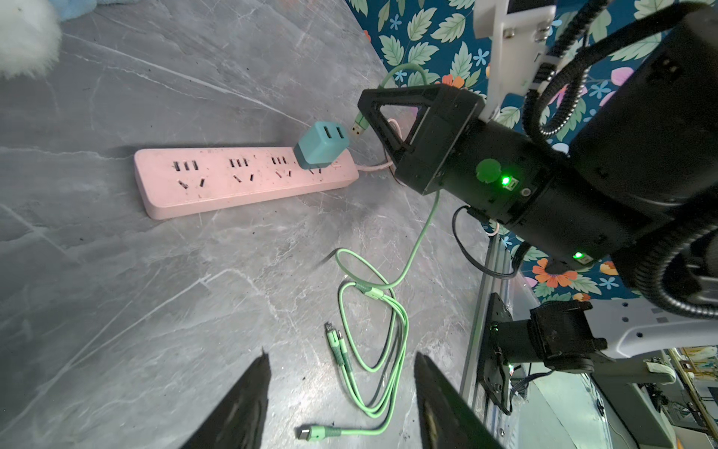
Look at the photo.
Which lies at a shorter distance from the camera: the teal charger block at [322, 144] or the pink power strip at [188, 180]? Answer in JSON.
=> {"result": "pink power strip"}
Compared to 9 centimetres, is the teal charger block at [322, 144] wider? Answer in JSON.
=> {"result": false}
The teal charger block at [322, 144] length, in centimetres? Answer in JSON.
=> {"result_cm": 5.9}
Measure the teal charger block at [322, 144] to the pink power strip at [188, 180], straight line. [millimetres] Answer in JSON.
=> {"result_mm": 118}
